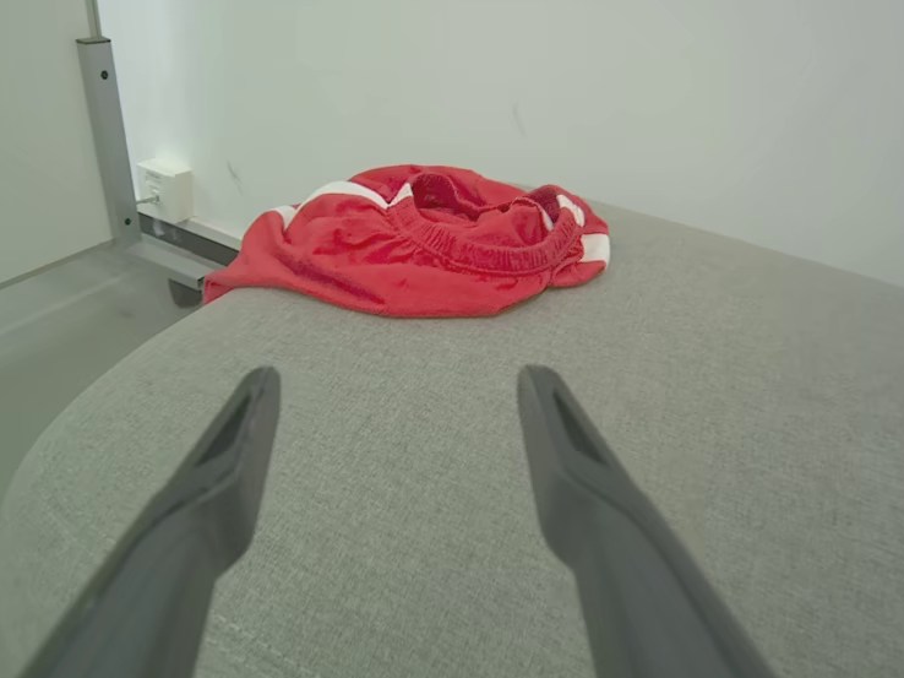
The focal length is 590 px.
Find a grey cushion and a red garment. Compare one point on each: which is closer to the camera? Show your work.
Grey cushion: at (899, 457), depth: about 25.8 cm
Red garment: at (415, 240), depth: about 36.6 cm
Compare the depths: 25.8 < 36.6
Answer: grey cushion
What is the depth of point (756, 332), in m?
0.333
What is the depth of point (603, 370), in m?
0.301
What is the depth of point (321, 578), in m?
0.223
